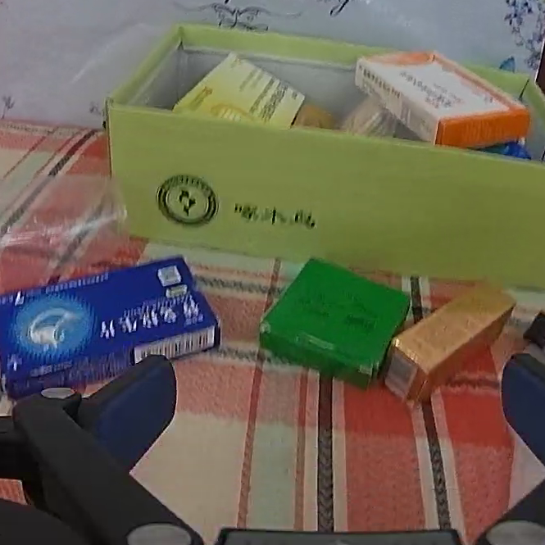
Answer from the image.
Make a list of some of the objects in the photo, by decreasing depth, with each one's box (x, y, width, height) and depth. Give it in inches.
yellow box: [173, 53, 132, 75]; 15.8 in
clear plastic container: [339, 95, 60, 43]; 15.5 in
orange and white box: [356, 52, 174, 96]; 14.1 in
green box: [259, 259, 151, 128]; 11.7 in
brown box: [384, 284, 131, 118]; 10.7 in

